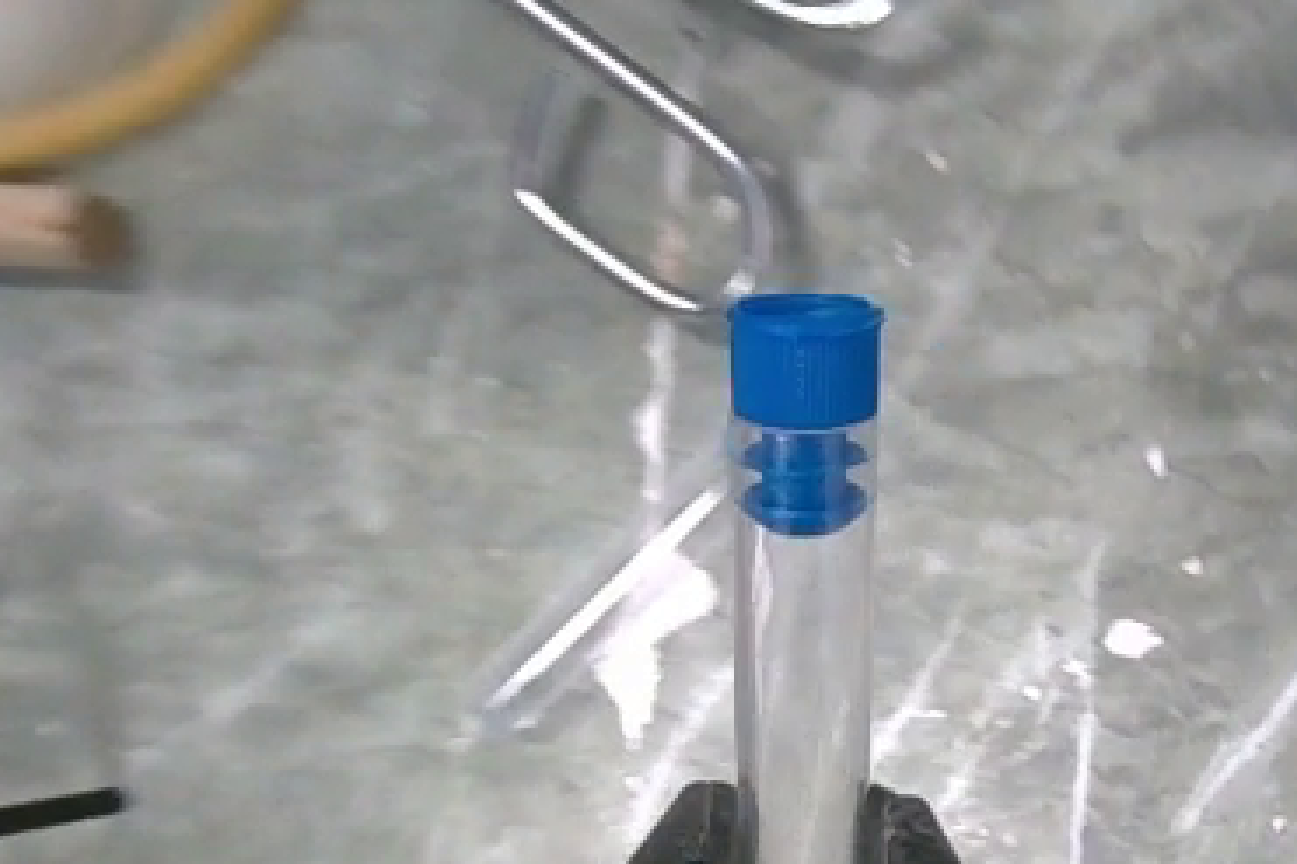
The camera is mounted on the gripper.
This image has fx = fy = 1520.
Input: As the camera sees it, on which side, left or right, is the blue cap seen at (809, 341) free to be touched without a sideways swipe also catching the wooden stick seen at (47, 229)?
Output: right
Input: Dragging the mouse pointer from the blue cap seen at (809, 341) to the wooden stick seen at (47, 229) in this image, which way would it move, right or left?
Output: left
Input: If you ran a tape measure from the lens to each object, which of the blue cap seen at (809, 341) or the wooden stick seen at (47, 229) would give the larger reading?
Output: the wooden stick
